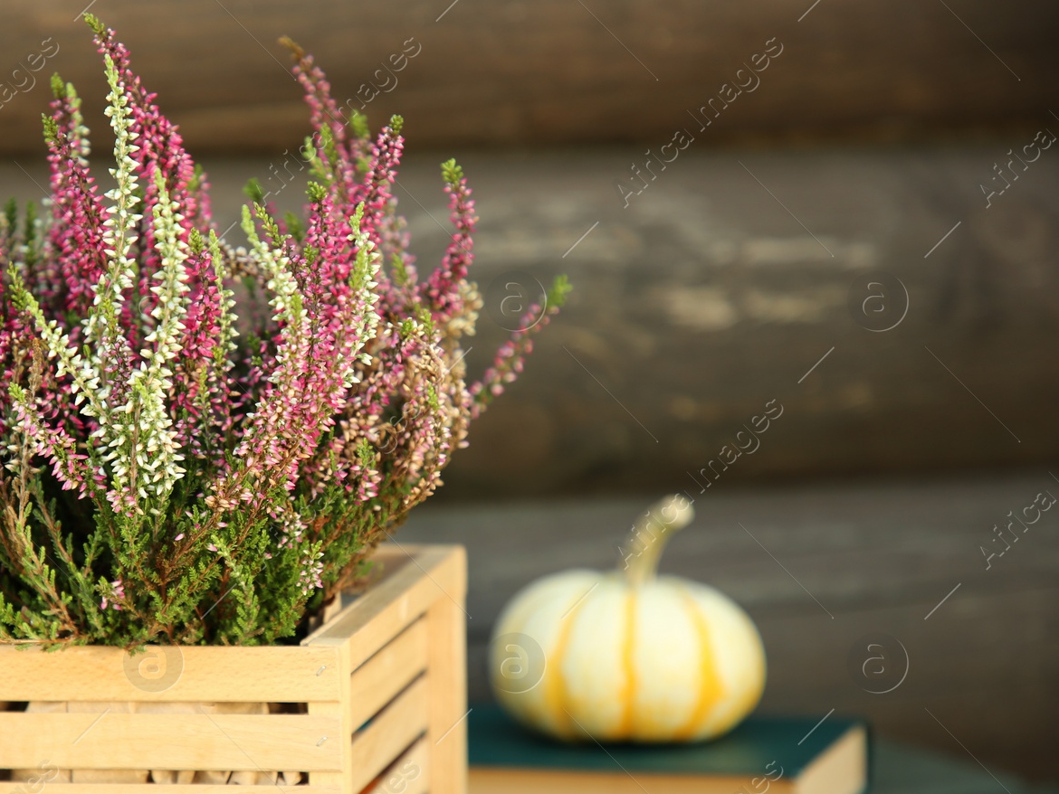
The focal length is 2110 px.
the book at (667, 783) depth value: 74.2 centimeters.
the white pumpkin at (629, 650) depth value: 76.9 centimeters.
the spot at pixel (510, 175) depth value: 91.9 centimeters.
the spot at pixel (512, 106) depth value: 90.4 centimeters.
